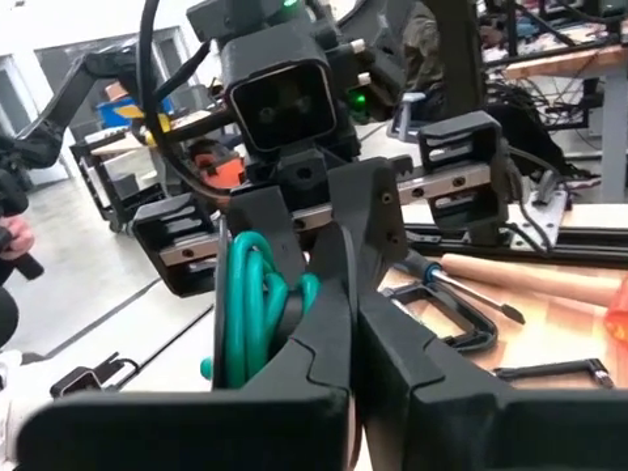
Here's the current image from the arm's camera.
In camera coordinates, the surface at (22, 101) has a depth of 447.9cm.
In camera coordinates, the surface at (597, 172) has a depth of 231.8cm.
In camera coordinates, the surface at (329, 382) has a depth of 6.0cm.
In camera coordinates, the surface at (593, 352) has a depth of 41.7cm.
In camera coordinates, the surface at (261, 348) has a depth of 10.1cm.
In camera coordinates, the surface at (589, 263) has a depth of 52.6cm.
